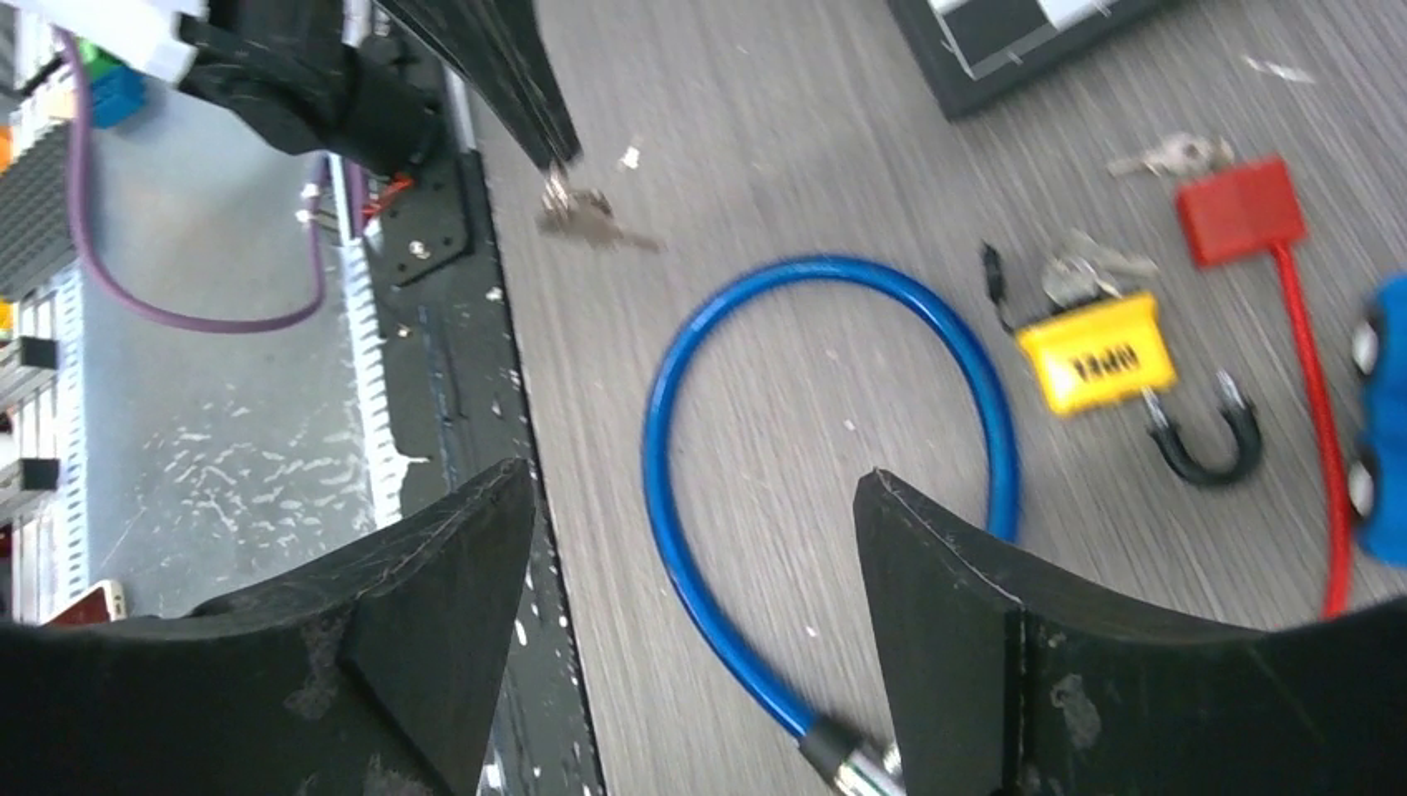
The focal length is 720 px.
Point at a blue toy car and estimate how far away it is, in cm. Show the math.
Location: (1374, 460)
Endpoints: (1377, 291), (1377, 558)
Apparent size = 558 − 291 = 267 px
Actual size ≈ 8.9 cm
Depth = focal length × actual size ÷ apparent size = 720 × 8.9 ÷ 267 = 24.0 cm
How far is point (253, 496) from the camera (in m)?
0.51
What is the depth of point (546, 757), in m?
0.38
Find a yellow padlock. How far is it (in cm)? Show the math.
Location: (1097, 352)
Endpoints: (1082, 309), (1109, 403)
Apparent size = √((1109 − 1082)² + (403 − 309)²) = 98 px
Actual size ≈ 3.6 cm
Depth = focal length × actual size ÷ apparent size = 720 × 3.6 ÷ 98 = 26.4 cm
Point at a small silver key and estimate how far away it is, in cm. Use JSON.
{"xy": [1188, 156], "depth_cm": 28.3}
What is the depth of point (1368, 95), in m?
0.26
